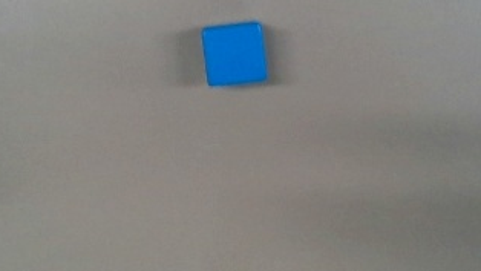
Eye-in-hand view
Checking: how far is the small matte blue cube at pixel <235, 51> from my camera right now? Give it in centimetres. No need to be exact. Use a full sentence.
The camera sees the small matte blue cube at pixel <235, 51> at a depth of 49 cm.

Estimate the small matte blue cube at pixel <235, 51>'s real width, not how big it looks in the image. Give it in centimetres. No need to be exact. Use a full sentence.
Width-wise, the small matte blue cube at pixel <235, 51> comes in at 5 cm.

